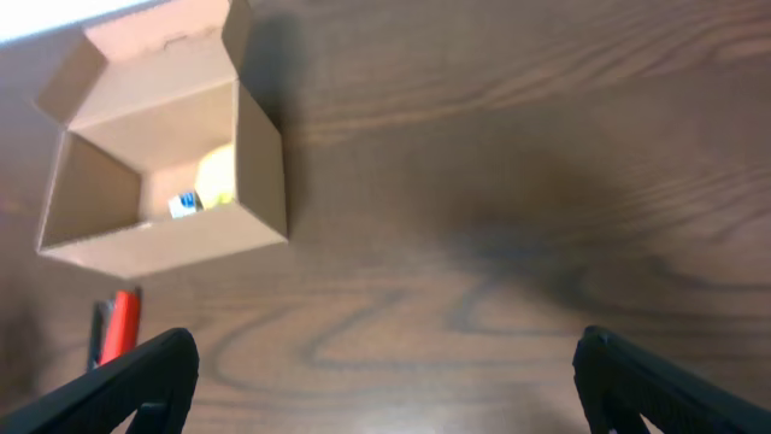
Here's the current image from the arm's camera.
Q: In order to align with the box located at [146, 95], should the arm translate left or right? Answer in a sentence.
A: The box located at [146, 95] lies to the gripper's left.
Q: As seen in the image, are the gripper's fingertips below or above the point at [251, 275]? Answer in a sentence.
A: In the image, the gripper's fingertips are below the point at [251, 275].
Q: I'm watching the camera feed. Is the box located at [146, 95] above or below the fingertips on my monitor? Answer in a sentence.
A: The box located at [146, 95] appears above the fingertips in the picture.
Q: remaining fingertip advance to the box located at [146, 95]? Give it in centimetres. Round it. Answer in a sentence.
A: The along-axis distance from the fingertips to the box located at [146, 95] works out to 33 centimetres.
